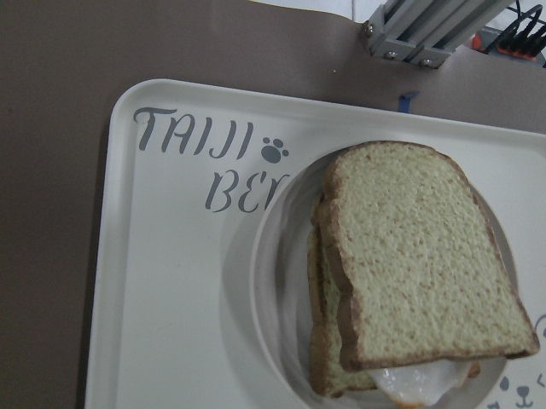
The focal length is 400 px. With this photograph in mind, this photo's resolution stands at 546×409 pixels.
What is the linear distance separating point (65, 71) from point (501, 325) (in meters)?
0.303

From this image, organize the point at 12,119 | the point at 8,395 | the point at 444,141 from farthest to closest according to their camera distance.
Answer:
the point at 444,141, the point at 12,119, the point at 8,395

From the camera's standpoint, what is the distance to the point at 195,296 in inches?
9.45

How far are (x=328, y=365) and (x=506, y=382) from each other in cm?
14.4

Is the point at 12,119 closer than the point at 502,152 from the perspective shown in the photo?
Yes

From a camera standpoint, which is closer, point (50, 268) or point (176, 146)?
point (50, 268)

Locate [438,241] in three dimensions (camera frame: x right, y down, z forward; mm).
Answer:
(99, 21, 236)

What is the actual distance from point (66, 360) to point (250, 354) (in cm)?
10.2

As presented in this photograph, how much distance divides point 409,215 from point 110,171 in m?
0.180

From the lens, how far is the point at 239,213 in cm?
25.2

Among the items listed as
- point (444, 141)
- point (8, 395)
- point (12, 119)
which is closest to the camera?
point (8, 395)

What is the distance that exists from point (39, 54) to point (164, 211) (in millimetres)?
123

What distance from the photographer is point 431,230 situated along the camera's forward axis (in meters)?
0.238

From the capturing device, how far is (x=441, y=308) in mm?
224

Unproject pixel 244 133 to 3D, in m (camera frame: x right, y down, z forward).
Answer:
(-0.019, -0.049, 0.265)

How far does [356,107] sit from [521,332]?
0.174 metres

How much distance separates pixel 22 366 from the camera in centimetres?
21.3

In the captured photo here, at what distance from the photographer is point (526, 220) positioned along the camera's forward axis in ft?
1.039

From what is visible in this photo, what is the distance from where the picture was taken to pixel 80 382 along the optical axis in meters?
0.215

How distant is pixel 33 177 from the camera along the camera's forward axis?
0.229 meters

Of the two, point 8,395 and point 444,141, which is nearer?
point 8,395

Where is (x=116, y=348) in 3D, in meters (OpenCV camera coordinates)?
(-0.089, 0.080, 0.224)

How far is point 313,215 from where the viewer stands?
252 millimetres
